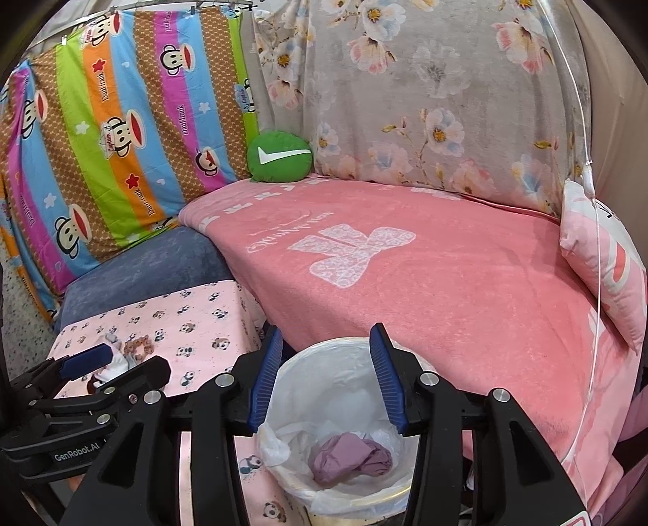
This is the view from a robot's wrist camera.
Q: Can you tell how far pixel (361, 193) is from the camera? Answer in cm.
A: 88.7 cm
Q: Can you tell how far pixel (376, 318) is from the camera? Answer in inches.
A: 14.7 in
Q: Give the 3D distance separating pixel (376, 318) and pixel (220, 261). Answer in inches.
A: 26.5 in
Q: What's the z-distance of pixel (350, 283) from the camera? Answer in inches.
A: 17.5 in
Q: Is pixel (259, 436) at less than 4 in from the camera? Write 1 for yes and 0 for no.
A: 0
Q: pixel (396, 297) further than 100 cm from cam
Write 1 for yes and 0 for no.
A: 0
